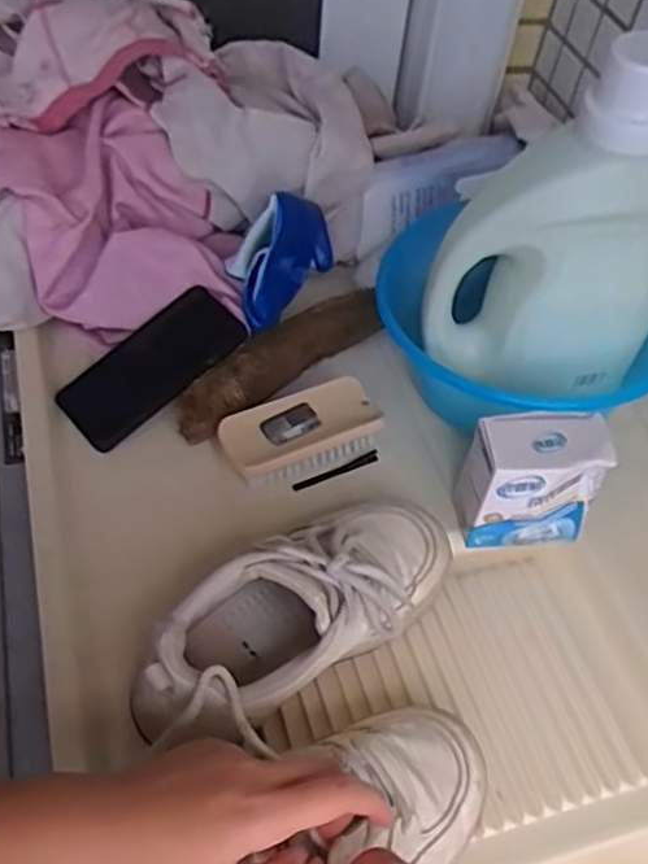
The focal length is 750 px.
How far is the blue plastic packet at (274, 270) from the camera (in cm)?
64.2
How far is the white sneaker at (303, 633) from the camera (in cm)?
49.0
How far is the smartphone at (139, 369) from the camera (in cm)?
63.6
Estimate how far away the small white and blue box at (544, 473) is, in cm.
56.5
